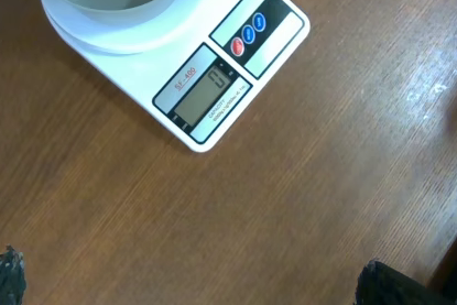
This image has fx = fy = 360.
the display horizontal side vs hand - Right.
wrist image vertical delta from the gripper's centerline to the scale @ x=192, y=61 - 1 centimeter up.
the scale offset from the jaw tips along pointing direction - 23 centimeters.
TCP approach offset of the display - 22 centimeters.
